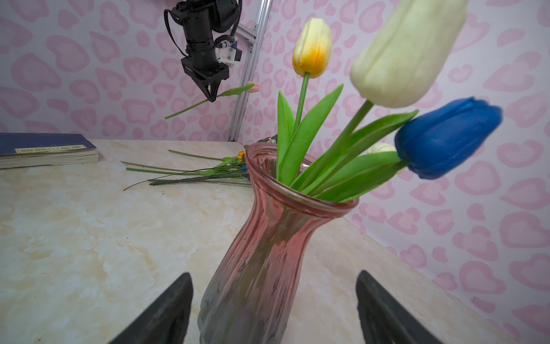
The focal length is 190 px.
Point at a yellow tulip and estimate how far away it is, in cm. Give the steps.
Position in the image: (396, 69)
Endpoints: (383, 25), (441, 68)
Apparent size = √((441 − 383)² + (68 − 25)²) = 72 px
Physical size ≈ 2.7 cm
Distance from the camera = focal length × physical size / apparent size = 190 × 2.7 / 72 = 7.1 cm
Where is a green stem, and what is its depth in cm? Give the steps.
Position in the image: (306, 74)
Endpoints: (295, 132), (307, 72)
Apparent size = √((307 − 295)² + (132 − 72)²) = 61 px
Physical size ≈ 5.2 cm
Distance from the camera = focal length × physical size / apparent size = 190 × 5.2 / 61 = 16.2 cm
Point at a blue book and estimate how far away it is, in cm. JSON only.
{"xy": [73, 147], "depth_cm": 40.3}
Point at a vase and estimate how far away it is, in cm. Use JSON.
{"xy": [251, 289], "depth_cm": 17.1}
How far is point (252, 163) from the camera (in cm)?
13.6
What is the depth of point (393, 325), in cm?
6.5
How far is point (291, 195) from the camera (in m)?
0.121
